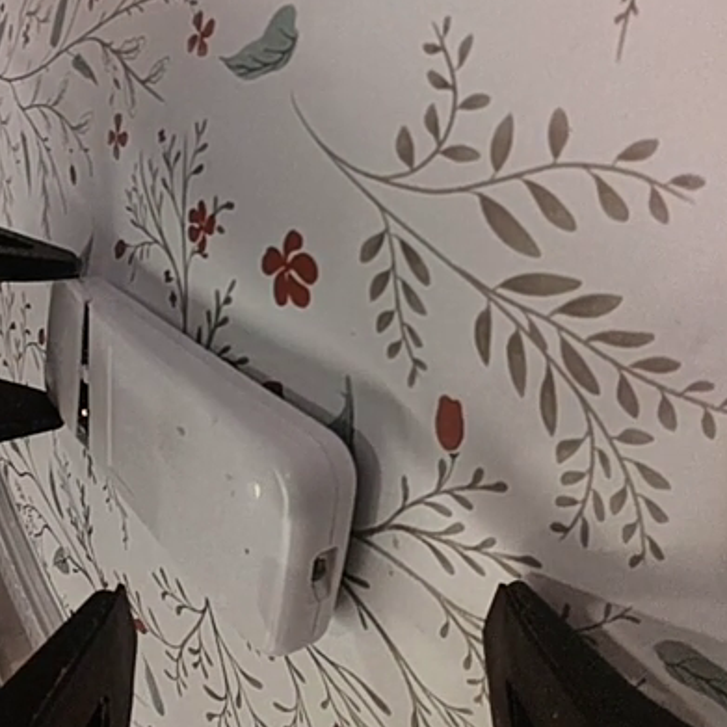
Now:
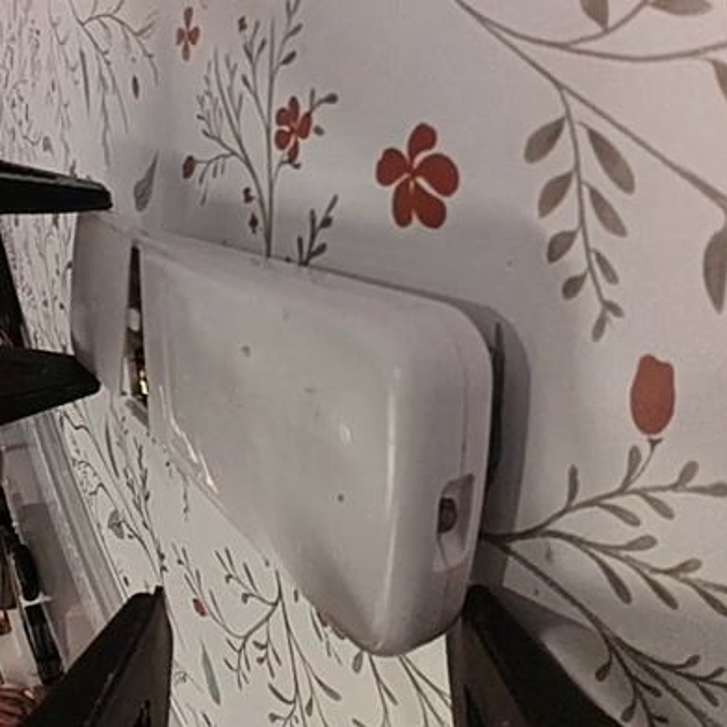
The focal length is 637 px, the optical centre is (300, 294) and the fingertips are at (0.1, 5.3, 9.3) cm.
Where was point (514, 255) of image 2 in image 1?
[355, 328]
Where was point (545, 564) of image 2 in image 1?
[394, 550]
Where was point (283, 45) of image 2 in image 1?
[193, 158]
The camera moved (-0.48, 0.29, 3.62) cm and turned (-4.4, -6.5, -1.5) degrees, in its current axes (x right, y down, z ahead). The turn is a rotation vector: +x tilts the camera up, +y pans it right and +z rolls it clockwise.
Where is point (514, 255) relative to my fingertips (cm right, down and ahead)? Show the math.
Same point in image 1: (355, 328)
Lens distortion: too large to triangulate
Depth: about 8.2 cm
Right of the camera = (x - centre x) * depth / focal length = (514 - 300) * 8.2 / 637 = 2.8 cm
Down from the camera = (y - centre y) * depth / focal length = (255 - 294) * 8.2 / 637 = -0.5 cm
From the fingertips = (right, down, depth) - fingertips = (2.8, -0.5, 8.2) - (0.1, 5.3, 9.3) = (2.7, -5.8, -1.1) cm
Between the fingers? no
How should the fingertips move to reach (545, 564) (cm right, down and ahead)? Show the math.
Same point in image 1: (394, 550)
Lens distortion: too large to triangulate
Depth: about 8.1 cm
Right of the camera: about 3.5 cm
Down from the camera: about 3.9 cm
From the fingertips = (right, down, depth) - fingertips = (3.5, 3.9, 8.1) - (0.1, 5.3, 9.3) = (3.4, -1.4, -1.2) cm
Between the fingers? maybe
